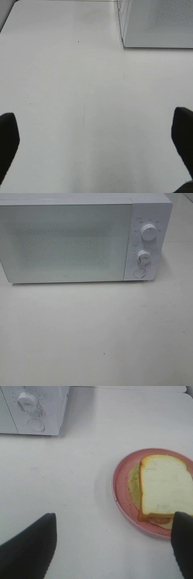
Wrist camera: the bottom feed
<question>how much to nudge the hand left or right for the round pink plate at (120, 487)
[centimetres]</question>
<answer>Close to 1.9 centimetres to the right.</answer>
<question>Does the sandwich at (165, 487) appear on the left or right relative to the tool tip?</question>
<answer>That's right.</answer>
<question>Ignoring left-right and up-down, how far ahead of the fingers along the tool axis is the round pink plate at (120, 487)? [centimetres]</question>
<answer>Looks like 27.9 centimetres.</answer>
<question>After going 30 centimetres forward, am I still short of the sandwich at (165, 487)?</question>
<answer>No.</answer>
